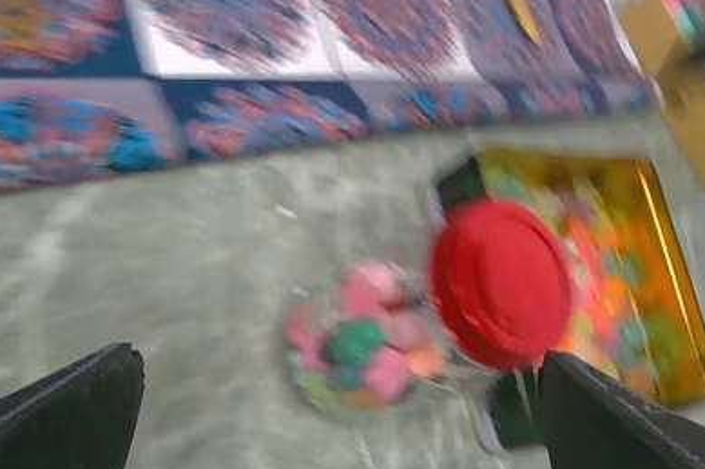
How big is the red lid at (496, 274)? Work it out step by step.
Physical span ≈ 6.3 cm
Edges: (473, 203), (527, 365)
Apparent span = √((527 − 473)² + (365 − 203)²) = 171 px
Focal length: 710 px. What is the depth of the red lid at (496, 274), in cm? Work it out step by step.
Depth = focal length × physical span / apparent span = 710 × 6.3 / 171 = 26.2 cm
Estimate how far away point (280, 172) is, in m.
0.383
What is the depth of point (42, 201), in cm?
31.0
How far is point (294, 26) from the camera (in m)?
0.417
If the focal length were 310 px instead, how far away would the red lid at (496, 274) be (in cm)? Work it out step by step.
Depth = focal length × physical span / apparent span = 310 × 6.3 / 171 = 11.4 cm
